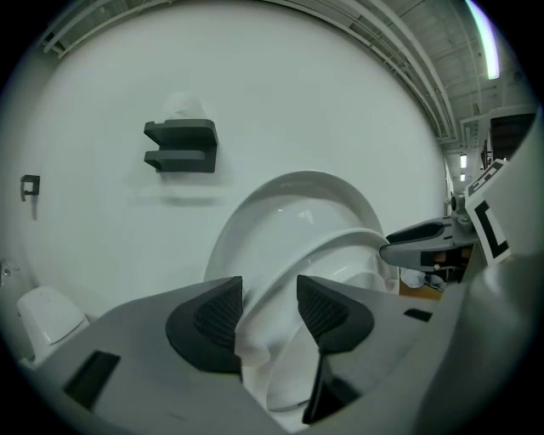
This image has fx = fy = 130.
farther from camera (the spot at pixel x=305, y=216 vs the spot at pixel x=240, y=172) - The spot at pixel x=240, y=172.
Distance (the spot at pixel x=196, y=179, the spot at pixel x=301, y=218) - 282 millimeters.
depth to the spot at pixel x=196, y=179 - 305 millimeters.
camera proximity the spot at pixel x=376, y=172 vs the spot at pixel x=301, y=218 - The spot at pixel x=301, y=218.
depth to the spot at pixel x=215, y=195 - 320 millimeters.
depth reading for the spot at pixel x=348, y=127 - 423 millimeters.
